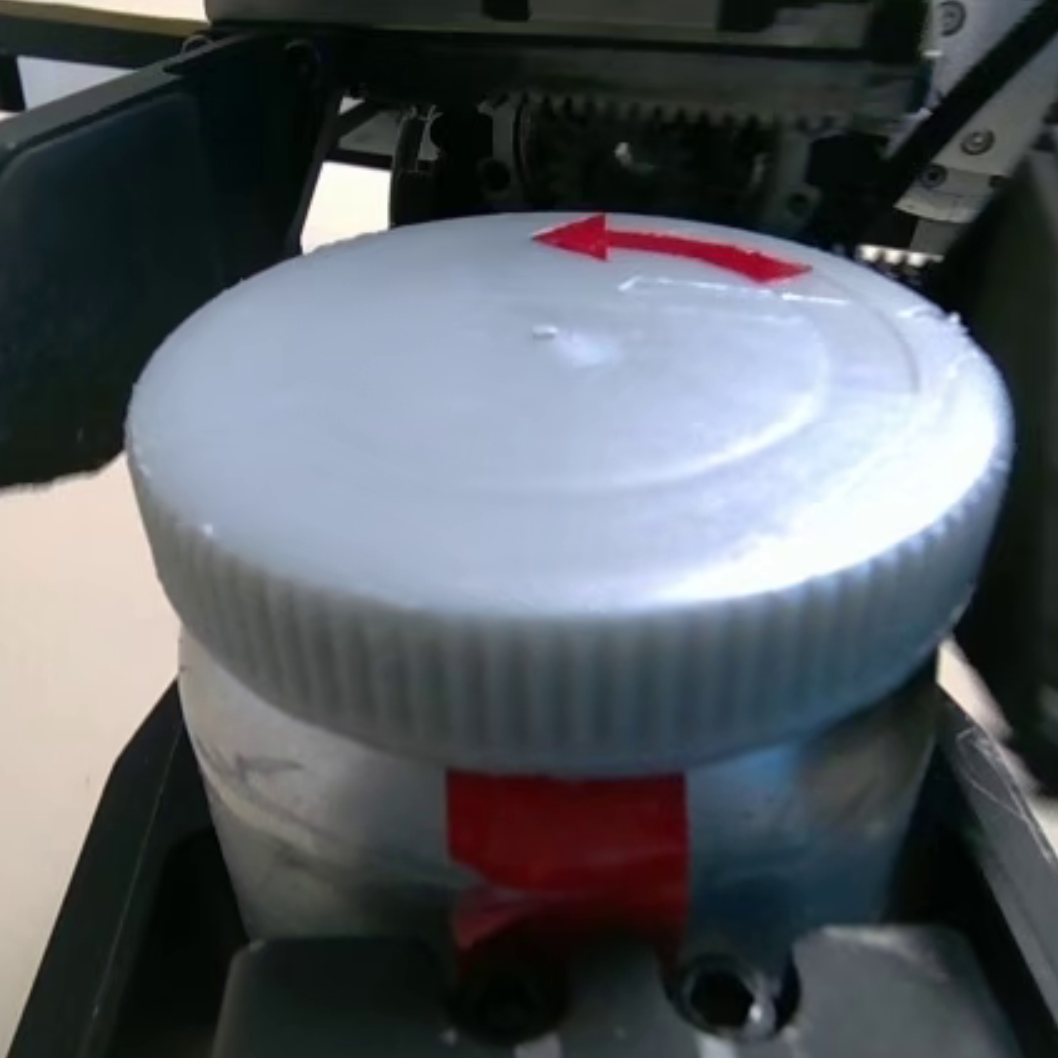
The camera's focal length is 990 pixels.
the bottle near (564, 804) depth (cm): 6.0
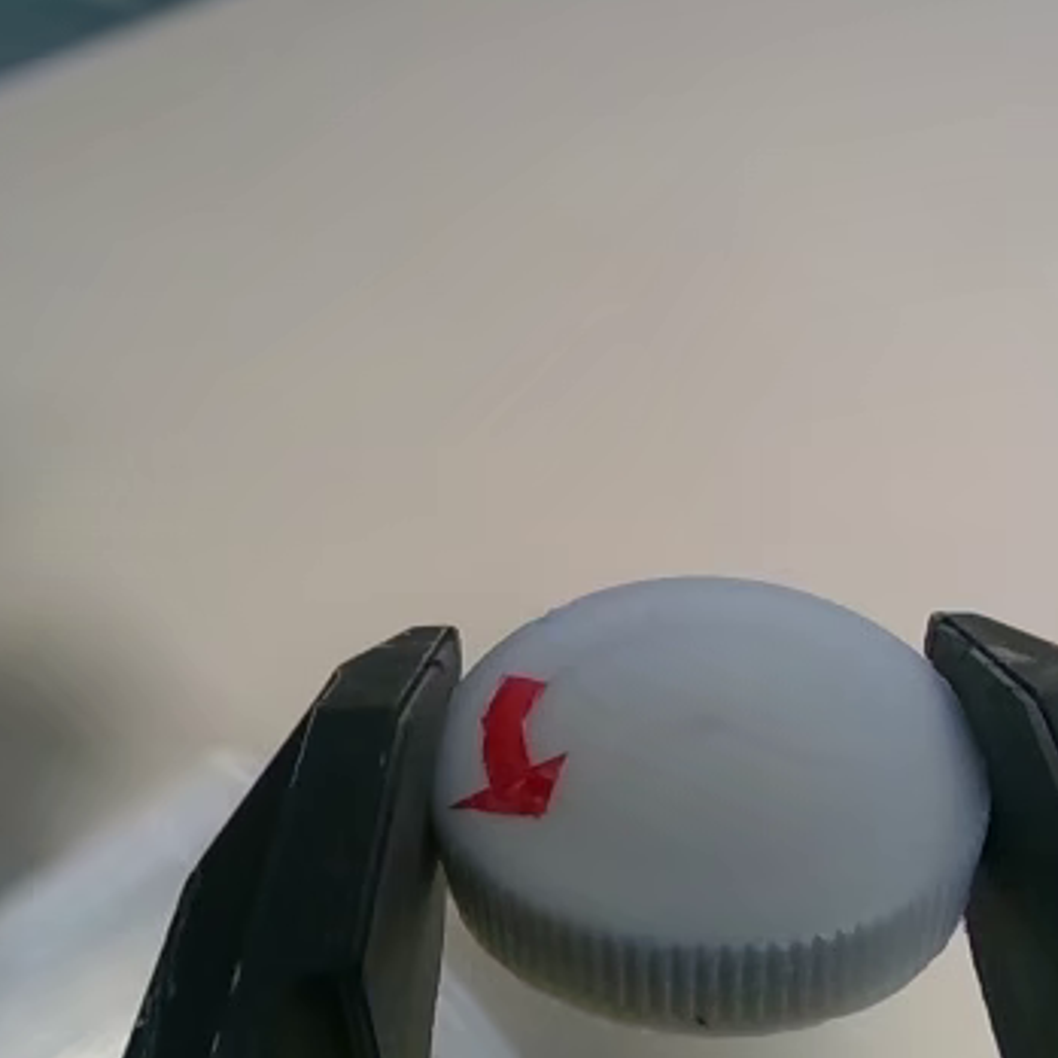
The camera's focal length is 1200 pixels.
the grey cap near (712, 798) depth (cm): 10.4
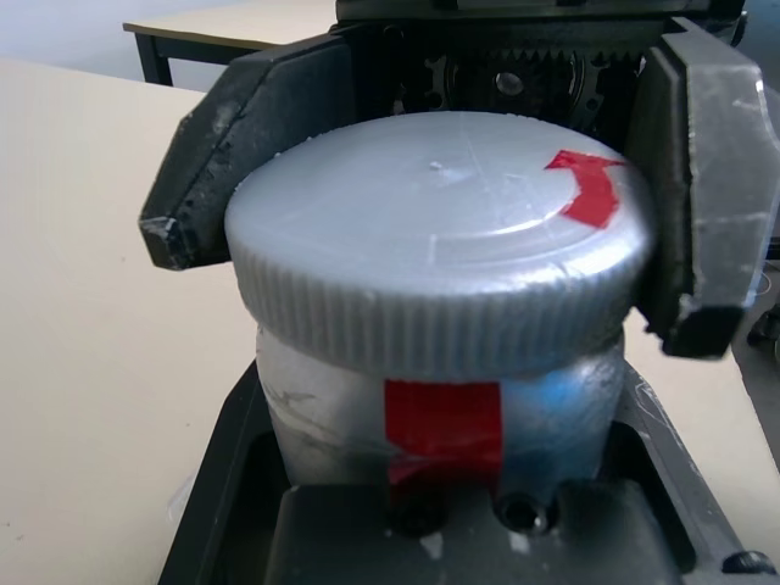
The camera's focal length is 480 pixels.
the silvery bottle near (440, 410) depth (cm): 6.3
